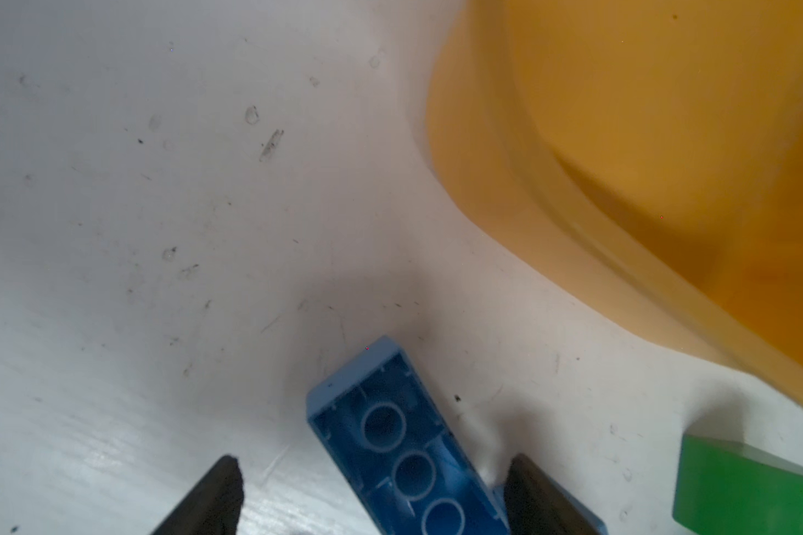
With x growing to the right, is centre_x minus the yellow container seen at (664,96)'s x less than zero?
Answer: Yes
If this image were split down the middle into two tiles, which tile would hold the part of the yellow container seen at (664,96), left or right?
Answer: Right
With pixel columns counted from the left edge, is the green lego seen at (755,503)'s column minus the centre column negative or positive?
Answer: Positive
Which sideways nudge to the green lego seen at (755,503) is the risky one with the blue lego seen at (378,425) nearby, left or right from the camera's view?
Answer: Left
